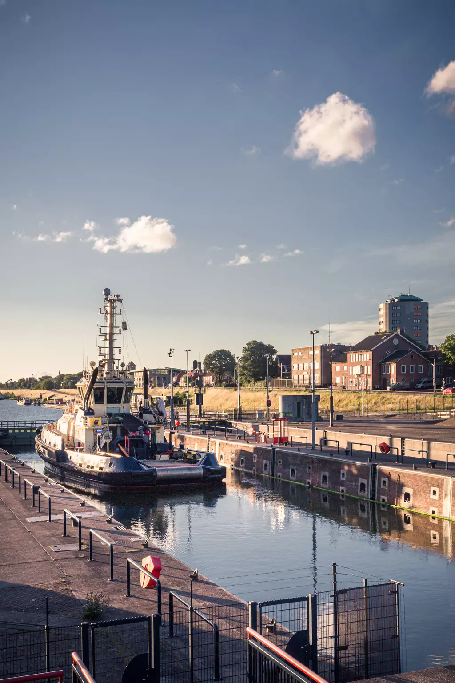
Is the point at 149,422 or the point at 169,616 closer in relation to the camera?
the point at 169,616

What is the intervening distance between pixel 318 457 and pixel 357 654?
28164mm

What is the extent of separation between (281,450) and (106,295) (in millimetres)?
21011

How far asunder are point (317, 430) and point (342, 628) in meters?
39.0

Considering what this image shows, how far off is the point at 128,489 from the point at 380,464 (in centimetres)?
1676

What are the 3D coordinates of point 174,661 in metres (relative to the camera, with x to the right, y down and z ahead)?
(-1.10, 6.62, 11.94)

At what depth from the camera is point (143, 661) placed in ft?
34.7

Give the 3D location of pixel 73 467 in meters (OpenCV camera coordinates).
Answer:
(-11.81, 9.69, 44.38)

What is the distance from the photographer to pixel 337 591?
1245cm

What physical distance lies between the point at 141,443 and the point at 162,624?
1239 inches

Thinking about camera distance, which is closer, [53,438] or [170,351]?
[53,438]

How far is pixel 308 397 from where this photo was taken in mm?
67375

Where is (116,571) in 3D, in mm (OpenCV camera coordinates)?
(-3468, 7164, 17969)

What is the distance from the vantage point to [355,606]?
516 inches

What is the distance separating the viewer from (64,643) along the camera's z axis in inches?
493

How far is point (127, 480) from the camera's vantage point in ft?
128

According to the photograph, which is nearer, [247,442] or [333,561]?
[333,561]

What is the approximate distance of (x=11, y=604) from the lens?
15.0m

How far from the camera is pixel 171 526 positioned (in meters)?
31.7

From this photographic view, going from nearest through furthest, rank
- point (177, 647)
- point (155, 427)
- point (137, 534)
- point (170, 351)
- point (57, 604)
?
point (177, 647)
point (57, 604)
point (137, 534)
point (155, 427)
point (170, 351)

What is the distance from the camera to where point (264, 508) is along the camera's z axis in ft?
119

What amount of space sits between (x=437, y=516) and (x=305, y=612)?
56.9 ft

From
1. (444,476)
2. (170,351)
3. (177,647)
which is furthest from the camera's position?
(170,351)
